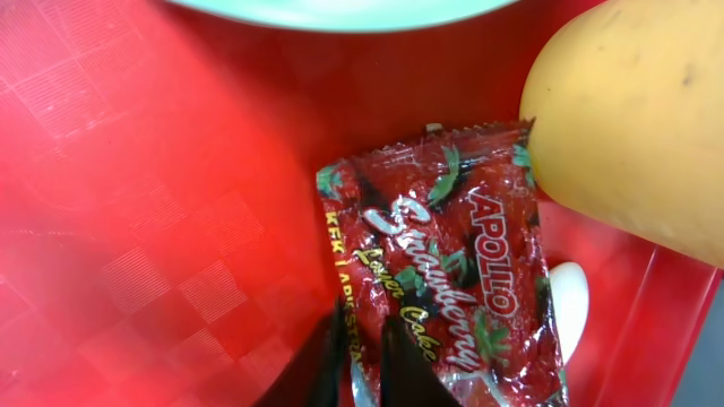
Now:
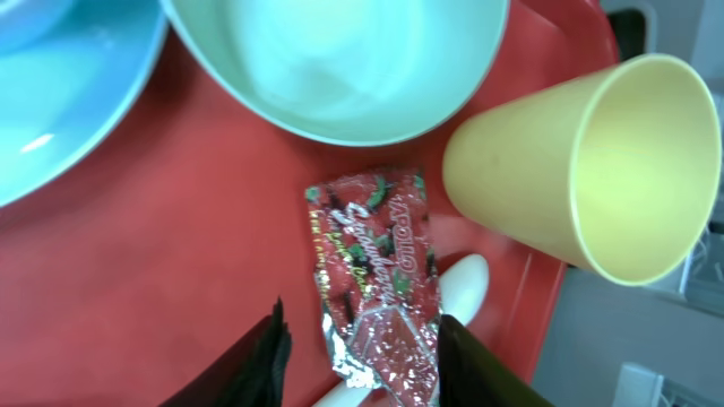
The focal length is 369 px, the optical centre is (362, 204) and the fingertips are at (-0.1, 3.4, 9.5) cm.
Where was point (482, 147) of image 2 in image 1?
[638, 54]
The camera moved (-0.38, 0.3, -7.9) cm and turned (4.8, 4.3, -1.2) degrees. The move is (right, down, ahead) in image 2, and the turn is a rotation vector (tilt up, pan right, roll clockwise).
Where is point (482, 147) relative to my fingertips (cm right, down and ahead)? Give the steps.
Same point in image 1: (638, 54)
Lens distortion: small
Corrected for the turn = (638, 54) rotated by (-4.8, -4.3, 1.2) degrees = (593, 100)
Disparity in x = 593 - 482 = 111 px
Pixels from centre = 593 - 362 = 231 px
Depth = (focal length × move right - pixels from centre × move ahead) / disparity = (369 × (-0.38) - 231 × (-7.9)) / 111 = (-140.22 - (-1824.9)) / 111 = 1684.68 / 111 = 15.2 cm
Right of the camera = (x - centre x) × depth / focal length = (482 - 362) × 15.2 / 369 = 4.9 cm
Down from the camera = (y - centre y) × depth / focal length = (147 - 204) × 15.2 / 369 = -2.3 cm
Offset = (right, down, depth) - fingertips = (4.9, -2.3, 15.2) - (-0.1, 3.4, 9.5) = (5.0, -5.7, 5.7) cm
Between the fingers? no
